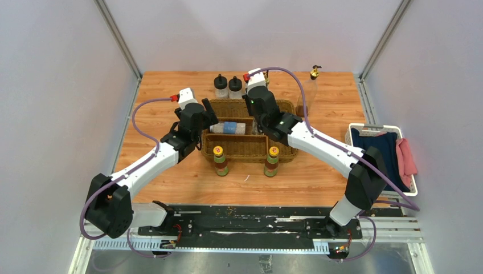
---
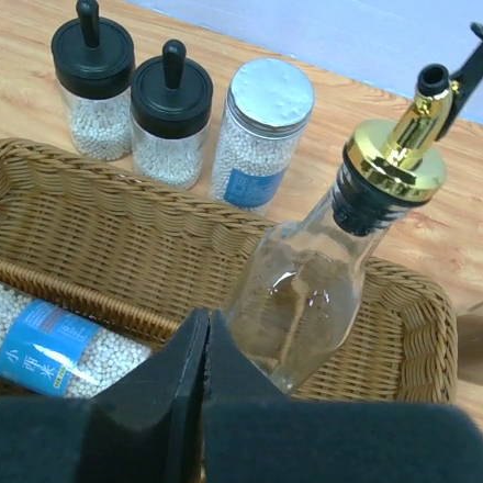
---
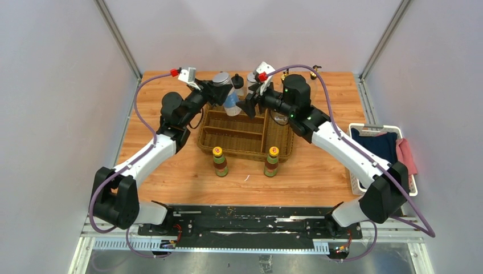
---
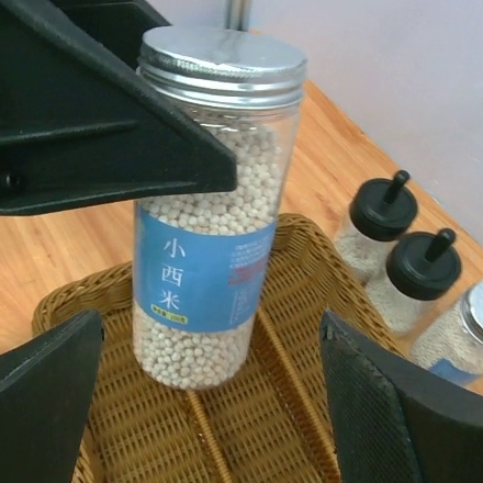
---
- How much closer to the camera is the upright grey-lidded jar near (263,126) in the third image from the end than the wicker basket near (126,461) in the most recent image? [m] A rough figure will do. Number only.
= 0.10
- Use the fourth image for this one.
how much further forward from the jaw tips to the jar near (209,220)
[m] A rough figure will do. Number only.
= 0.04
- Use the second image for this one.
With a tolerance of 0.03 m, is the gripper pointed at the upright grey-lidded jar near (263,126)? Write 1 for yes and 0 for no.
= 0
